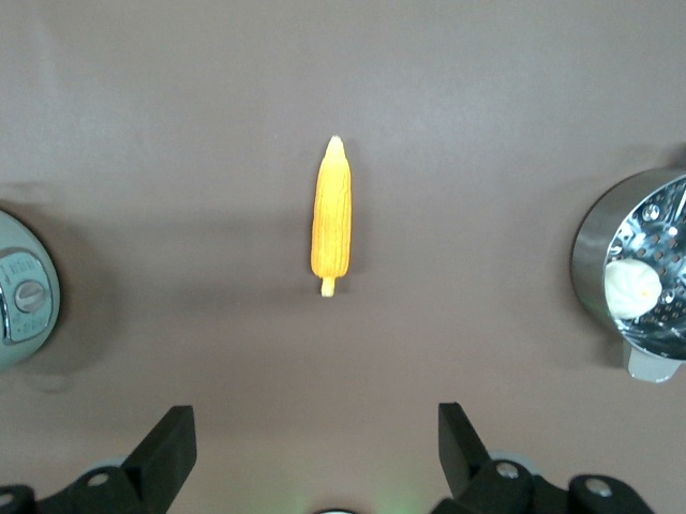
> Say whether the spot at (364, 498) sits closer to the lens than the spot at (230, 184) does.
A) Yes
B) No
B)
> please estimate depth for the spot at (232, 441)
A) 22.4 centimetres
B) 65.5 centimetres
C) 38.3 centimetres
B)
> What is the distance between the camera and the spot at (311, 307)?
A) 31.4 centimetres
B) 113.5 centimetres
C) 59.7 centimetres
C)
